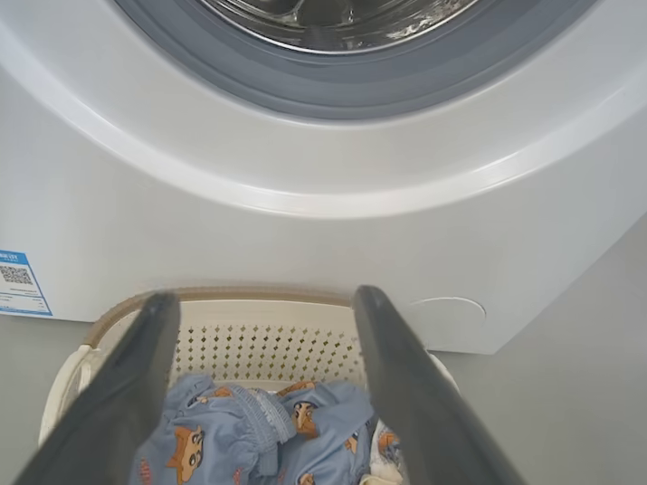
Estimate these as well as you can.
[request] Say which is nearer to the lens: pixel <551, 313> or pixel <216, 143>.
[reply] pixel <216, 143>
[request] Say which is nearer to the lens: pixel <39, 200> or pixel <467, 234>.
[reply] pixel <39, 200>
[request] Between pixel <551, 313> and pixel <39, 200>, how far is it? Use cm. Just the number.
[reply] 62.9
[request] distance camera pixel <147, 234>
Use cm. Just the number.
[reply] 35.4
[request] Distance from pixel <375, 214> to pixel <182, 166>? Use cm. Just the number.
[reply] 15.3
